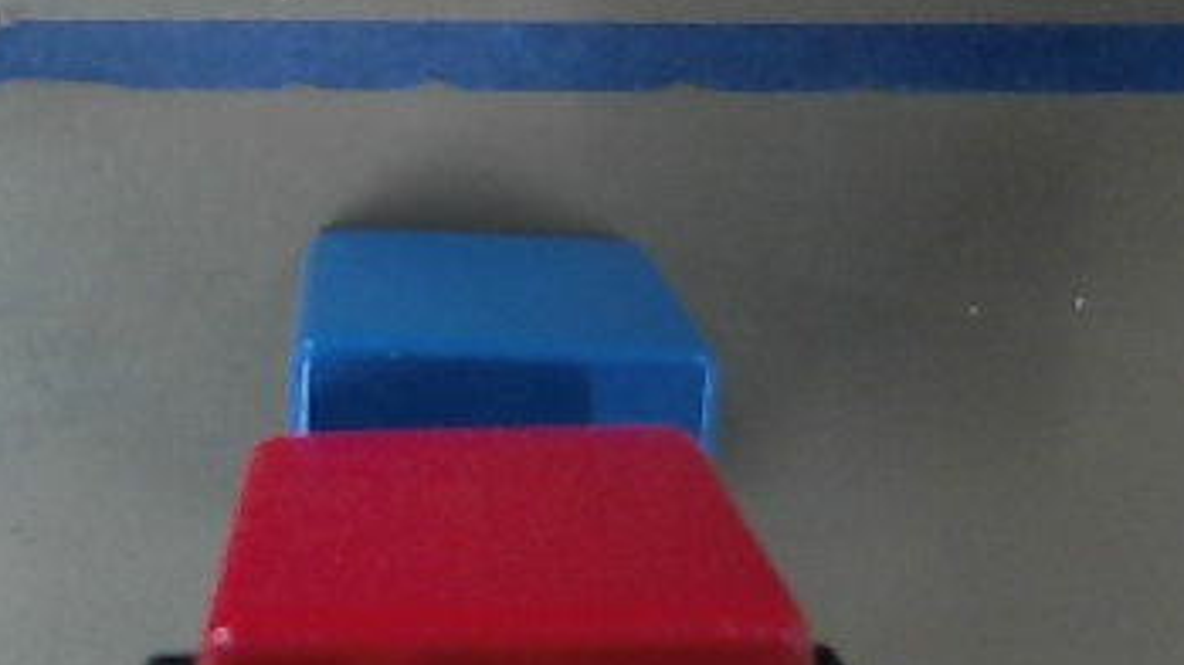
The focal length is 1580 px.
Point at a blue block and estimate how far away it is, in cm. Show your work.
Location: (425, 327)
Edge pixels: (301, 329), (707, 346)
Apparent span = √((707 - 301)² + (346 - 329)²) = 406 px
Actual span ≈ 4.8 cm
Depth = focal length × actual span / apparent span = 1580 × 4.8 / 406 = 18.7 cm
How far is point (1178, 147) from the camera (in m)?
0.23
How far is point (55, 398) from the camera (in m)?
0.23
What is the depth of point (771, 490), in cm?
23.6
